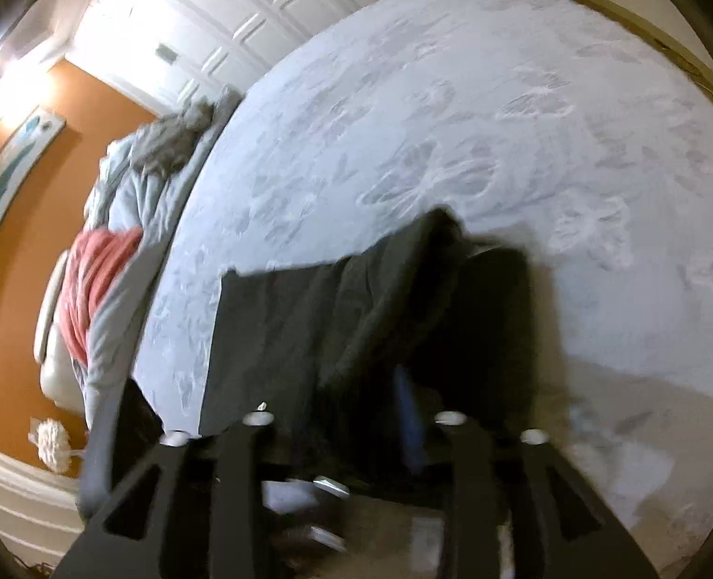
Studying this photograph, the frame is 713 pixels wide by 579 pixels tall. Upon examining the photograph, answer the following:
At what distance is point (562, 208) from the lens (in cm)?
16.5

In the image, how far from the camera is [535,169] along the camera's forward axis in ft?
0.612

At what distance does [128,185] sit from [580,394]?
1.665 meters

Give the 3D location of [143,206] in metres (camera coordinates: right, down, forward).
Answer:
(-0.933, -0.373, 0.967)

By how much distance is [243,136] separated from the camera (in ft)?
2.364

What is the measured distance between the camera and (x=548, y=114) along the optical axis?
190 mm

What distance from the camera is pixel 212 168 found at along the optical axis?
0.791 m

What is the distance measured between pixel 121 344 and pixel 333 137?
835mm

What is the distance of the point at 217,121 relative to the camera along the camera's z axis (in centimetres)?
105.8

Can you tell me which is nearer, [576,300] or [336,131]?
[576,300]

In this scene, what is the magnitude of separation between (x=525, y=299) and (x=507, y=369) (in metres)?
0.046

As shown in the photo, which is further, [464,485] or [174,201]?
[174,201]

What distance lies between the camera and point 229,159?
27.72 inches

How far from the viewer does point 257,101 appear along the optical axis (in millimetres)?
870

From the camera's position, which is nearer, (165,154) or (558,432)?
(558,432)

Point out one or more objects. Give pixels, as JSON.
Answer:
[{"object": "orange wall", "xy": [29, 184]}]

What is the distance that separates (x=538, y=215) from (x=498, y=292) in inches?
2.85

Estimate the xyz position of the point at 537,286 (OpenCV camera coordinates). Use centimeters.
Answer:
(11.9, -0.3, 16.2)
